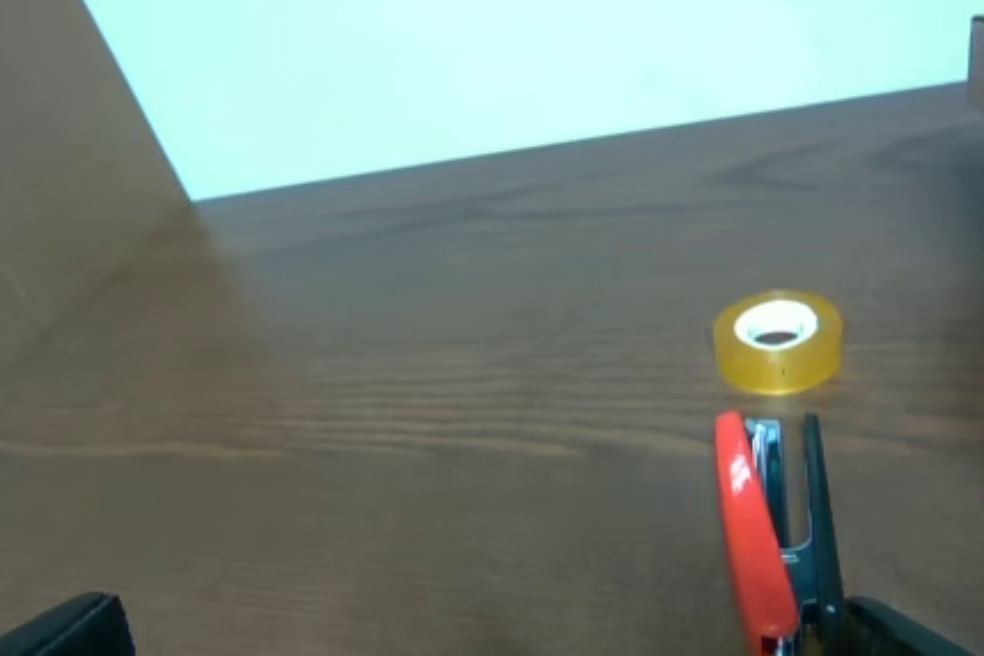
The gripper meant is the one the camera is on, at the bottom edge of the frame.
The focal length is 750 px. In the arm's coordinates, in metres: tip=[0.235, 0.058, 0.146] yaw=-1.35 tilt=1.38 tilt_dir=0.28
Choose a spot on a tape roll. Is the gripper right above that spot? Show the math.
Tape roll: at (776, 342)
Spot straight below the gripper: below the image
Error right in the image: about 0.108 m
Error up in the image: about 0.229 m
Image right, in the arm's axes = (cos(yaw), sin(yaw)) = (cos(-1.35), sin(-1.35)) = (0.219, -0.976)
Image up, in the arm's axes = (-sin(yaw), cos(yaw)) = (0.976, 0.219)
Move = error right * image right + error up * image up = 0.108 * (0.219, -0.976) + 0.229 * (0.976, 0.219) = (0.247, -0.055) m
Target = tip + move = (0.235, 0.058) + (0.247, -0.055) = (0.482, 0.003) m
Distance to move = sqrt(0.247^2 + (-0.055)^2) = 0.253 m
Lined up (within 0.02 m)? 0.253 >= 0.02, so no
